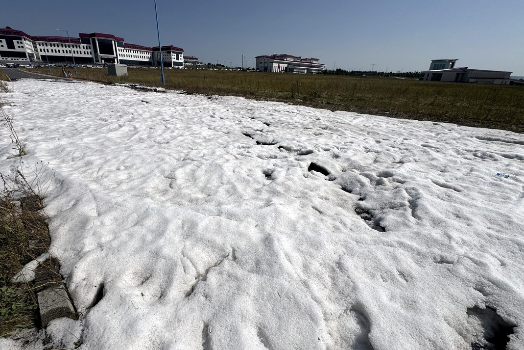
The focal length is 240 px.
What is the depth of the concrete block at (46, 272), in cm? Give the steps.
Edge pixels: (32, 281), (59, 270)
Physical span ≈ 25.1 cm
Span in pixels = √((59 - 32)² + (281 - 270)²) = 29 px
Distance from the camera = focal length · physical span / span in pixels = 240 · 25.1 / 29 = 207.7 cm
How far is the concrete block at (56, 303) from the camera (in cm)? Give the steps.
Edge pixels: (40, 319), (73, 306)
Physical span ≈ 26.4 cm
Span in pixels = √((73 - 40)² + (319 - 306)²) = 35 px
Distance from the camera = focal length · physical span / span in pixels = 240 · 26.4 / 35 = 181.0 cm
